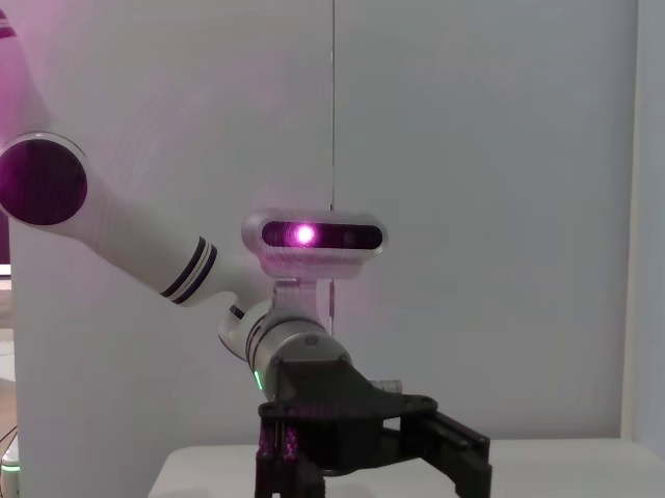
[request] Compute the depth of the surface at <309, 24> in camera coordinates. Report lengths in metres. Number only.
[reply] 0.714
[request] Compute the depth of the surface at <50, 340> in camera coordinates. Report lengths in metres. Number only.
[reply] 0.715
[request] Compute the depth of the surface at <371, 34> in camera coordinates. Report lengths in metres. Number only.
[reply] 0.721
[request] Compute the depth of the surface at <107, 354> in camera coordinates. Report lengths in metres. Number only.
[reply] 0.724
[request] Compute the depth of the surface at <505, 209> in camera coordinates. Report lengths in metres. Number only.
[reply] 0.764
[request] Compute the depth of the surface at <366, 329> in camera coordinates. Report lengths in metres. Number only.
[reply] 0.753
